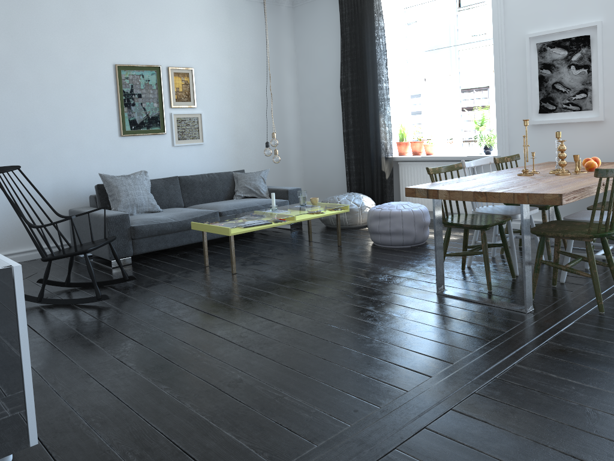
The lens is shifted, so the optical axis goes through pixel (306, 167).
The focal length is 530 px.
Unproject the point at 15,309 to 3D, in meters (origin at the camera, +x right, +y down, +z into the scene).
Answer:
(-0.95, 0.46, 1.73)

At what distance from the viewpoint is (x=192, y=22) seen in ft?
21.7

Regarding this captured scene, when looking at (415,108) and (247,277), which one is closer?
(247,277)

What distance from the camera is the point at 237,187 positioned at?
6.49m

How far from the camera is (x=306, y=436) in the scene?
6.35 ft

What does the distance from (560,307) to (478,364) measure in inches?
38.9

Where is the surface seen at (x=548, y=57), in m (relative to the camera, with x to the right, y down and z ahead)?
(2.33, -1.06, 5.11)

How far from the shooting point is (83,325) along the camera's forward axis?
330 centimetres

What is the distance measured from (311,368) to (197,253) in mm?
2984

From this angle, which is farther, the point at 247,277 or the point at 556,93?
the point at 556,93

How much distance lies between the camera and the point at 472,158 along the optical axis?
5.76 m

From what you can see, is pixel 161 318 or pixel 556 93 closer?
pixel 161 318

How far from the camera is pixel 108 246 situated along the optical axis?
4771 millimetres

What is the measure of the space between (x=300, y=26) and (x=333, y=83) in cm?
107

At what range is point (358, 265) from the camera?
14.4 feet

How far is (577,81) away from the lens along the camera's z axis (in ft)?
16.2

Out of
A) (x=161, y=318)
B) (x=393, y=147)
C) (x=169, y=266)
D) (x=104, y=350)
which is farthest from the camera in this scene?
(x=393, y=147)

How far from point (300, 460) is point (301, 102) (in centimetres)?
631

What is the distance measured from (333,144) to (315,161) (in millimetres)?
464

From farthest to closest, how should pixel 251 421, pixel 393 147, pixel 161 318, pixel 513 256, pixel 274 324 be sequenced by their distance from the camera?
pixel 393 147 > pixel 513 256 > pixel 161 318 > pixel 274 324 > pixel 251 421

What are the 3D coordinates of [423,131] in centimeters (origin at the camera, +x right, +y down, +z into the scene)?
(147, -46, 665)

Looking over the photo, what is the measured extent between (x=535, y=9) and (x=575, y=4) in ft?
1.25

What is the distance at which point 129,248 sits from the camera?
4.90 metres
